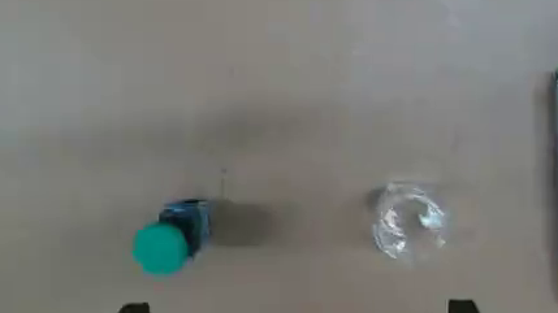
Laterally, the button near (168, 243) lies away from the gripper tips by 0.104 m to the left.
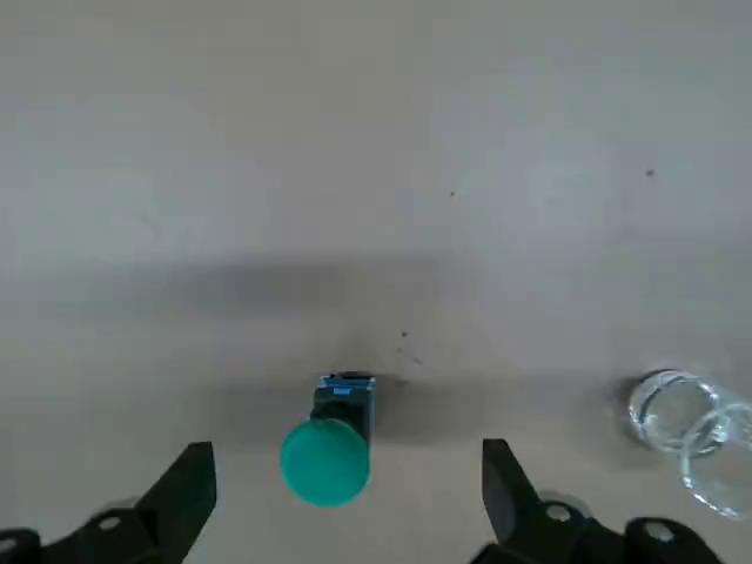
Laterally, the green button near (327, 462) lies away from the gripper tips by 0.012 m to the left.
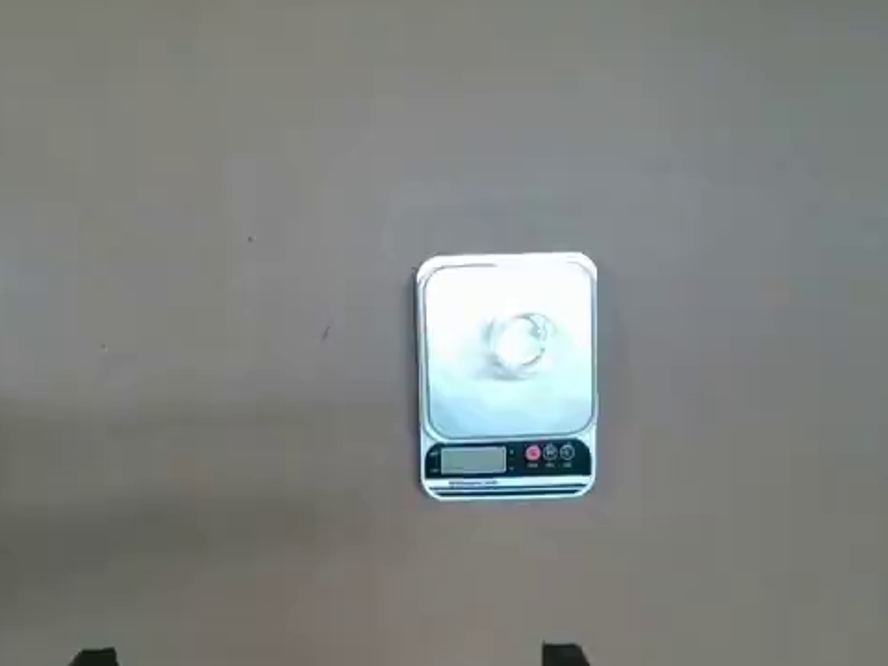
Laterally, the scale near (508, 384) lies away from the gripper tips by 0.114 m to the right.
